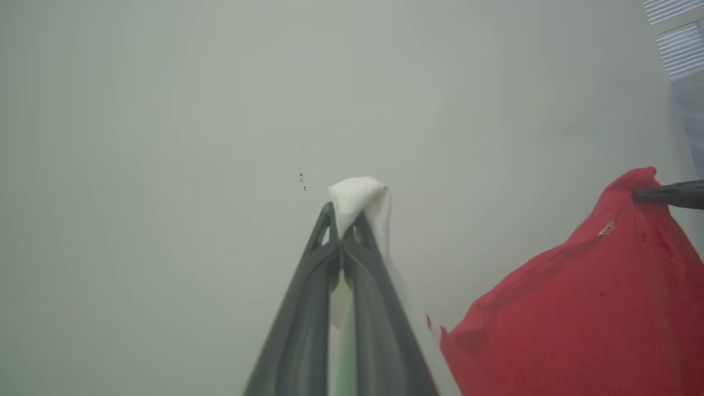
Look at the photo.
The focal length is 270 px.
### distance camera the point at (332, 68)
About 0.415 meters.

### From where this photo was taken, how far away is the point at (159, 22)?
0.381 meters.

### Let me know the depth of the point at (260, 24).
That's 0.393 meters.

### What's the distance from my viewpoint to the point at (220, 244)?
It's about 0.424 meters away.

